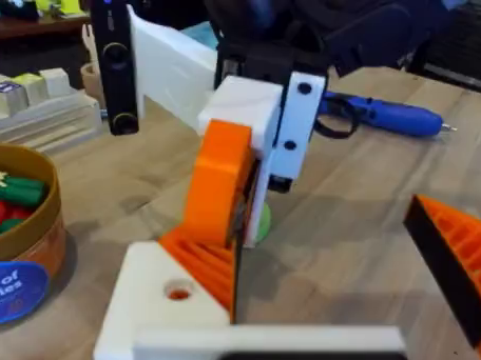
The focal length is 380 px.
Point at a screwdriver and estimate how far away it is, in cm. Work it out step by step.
Position in the image: (409, 120)
Endpoints: (386, 128), (391, 102)
Apparent size = √((391 − 386)² + (128 − 102)²) = 26 px
Actual size ≈ 4.1 cm
Distance from the camera = focal length × actual size / apparent size = 380 × 4.1 / 26 = 59.9 cm
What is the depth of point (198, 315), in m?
0.101
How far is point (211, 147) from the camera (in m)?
0.159
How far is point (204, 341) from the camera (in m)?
0.087
